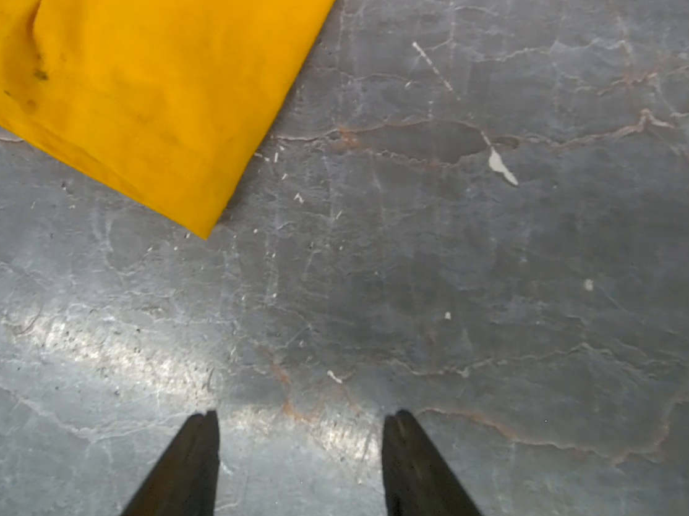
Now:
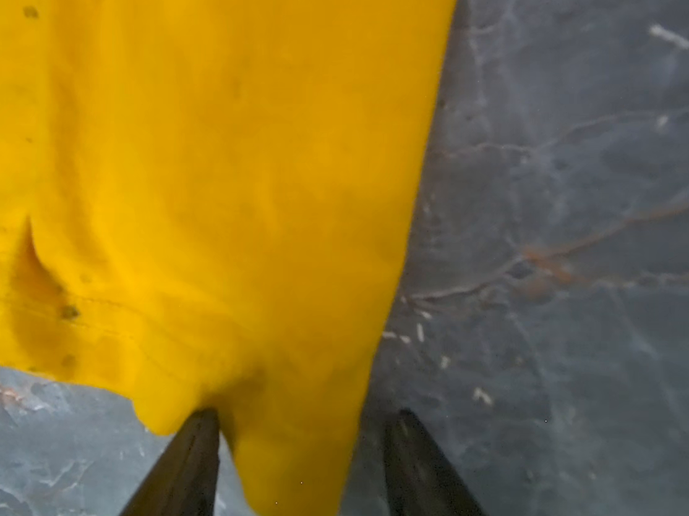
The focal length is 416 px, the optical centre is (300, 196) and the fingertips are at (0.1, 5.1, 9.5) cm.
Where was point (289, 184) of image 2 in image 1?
[233, 39]
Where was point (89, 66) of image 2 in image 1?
out of view
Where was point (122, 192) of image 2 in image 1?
[121, 8]
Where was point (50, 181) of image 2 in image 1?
out of view
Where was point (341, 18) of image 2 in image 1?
out of view
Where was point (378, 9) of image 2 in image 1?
out of view
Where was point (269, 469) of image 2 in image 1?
[172, 198]
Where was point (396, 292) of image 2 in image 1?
[269, 128]
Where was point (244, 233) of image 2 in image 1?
[200, 55]
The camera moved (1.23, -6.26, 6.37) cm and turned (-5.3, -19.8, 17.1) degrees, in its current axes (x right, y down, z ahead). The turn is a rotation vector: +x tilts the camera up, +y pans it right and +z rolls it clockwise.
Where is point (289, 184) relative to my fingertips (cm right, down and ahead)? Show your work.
Match in image 1: (233, 39)
Lens distortion: small, but non-square pixels can throw off triangulation
Estimated depth ≈ 8.6 cm
Right of the camera = (x − centre x) × depth ÷ focal length = (289 − 300) × 8.6 ÷ 416 = -0.2 cm
Down from the camera = (y − centre y) × depth ÷ focal length = (184 − 196) × 8.6 ÷ 416 = -0.2 cm
Offset = (right, down, depth) − fingertips = (-0.2, -0.2, 8.6) − (0.1, 5.1, 9.5) = (-0.3, -5.3, -0.9) cm
Is that point where the fingertips would close? no
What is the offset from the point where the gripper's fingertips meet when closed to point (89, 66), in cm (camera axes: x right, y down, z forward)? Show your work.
Match in image 1: out of view, so can't triangulate
Estimated depth ≈ 9.8 cm
Right of the camera ≈ -5.0 cm
Down from the camera ≈ -2.9 cm
Offset = (right, down, depth) − fingertips = (-5.0, -2.9, 9.8) − (0.1, 5.1, 9.5) = (-5.1, -8.0, 0.3) cm
Is that point where the fingertips would close? no
